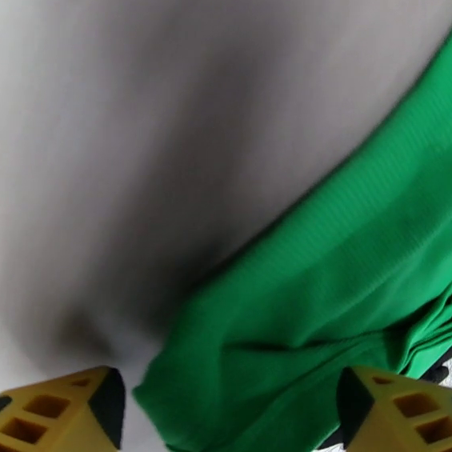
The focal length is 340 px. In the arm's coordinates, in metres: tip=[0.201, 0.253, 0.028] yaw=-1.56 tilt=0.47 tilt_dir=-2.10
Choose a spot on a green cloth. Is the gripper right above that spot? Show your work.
Green cloth: pixel (394, 258)
Going straight down, the gripper lands at: (225, 354)
Offset right in the image ≈ 0.055 m
Offset up in the image ≈ 0.023 m
Image right, in the arm's axes = (cos(yaw), sin(yaw)) = (cos(-1.56), sin(-1.56)) = (0.011, -1.000)
Image up, in the arm's axes = (-sin(yaw), cos(yaw)) = (1.000, 0.011)
Move = offset right × image right + offset up × image up = 0.055 × (0.011, -1.000) + 0.023 × (1.000, 0.011) = (0.024, -0.055) m
New position = tip + move = (0.201, 0.253) + (0.024, -0.055) = (0.225, 0.198) m
Distance to move = √(0.024² + (-0.055)²) = 0.060 m
Lined up (within 0.02 m)? 0.060 ≥ 0.02, so no
